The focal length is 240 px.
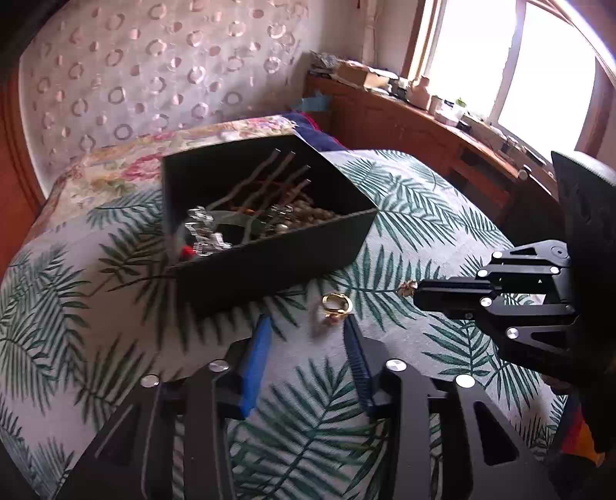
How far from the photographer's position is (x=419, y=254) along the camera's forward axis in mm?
209

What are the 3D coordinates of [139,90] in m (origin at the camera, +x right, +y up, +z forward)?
(-1.218, 1.241, 1.043)

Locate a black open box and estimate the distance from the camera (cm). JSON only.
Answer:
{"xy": [270, 265], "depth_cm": 13.3}

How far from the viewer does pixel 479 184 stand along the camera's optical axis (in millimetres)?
928

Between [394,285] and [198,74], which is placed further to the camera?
[198,74]

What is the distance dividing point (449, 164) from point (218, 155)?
1.277 metres

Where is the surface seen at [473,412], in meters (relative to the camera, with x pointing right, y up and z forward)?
(0.051, -0.046, 0.048)

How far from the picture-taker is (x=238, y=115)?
166.7cm

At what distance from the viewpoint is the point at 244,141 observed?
7.32 inches

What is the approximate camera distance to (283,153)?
0.208 meters

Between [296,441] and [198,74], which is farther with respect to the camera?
[198,74]

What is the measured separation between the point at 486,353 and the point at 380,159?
305mm

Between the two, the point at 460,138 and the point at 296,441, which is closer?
the point at 296,441

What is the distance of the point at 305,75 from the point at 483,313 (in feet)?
7.516

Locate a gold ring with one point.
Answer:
[338, 305]

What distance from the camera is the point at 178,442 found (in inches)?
3.42

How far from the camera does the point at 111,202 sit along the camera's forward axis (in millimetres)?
196

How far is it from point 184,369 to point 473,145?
4.399 feet

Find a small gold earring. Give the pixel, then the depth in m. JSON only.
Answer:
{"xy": [407, 287], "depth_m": 0.148}

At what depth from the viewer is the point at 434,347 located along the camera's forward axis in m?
0.149

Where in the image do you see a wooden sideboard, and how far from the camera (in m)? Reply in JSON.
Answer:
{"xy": [424, 127], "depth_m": 1.063}

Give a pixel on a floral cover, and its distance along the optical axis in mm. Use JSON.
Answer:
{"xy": [116, 165], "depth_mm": 745}
